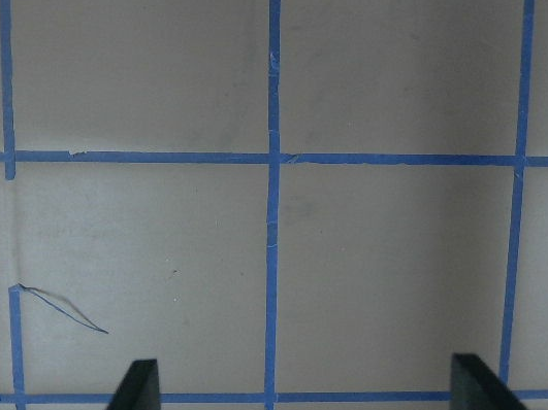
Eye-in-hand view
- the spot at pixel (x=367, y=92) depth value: 45 cm
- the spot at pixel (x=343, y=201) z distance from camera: 47 cm
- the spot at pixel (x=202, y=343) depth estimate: 48 cm
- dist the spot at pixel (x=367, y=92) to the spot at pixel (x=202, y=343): 29 cm
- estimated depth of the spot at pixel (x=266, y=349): 48 cm
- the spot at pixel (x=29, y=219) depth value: 45 cm
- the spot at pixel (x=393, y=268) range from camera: 48 cm
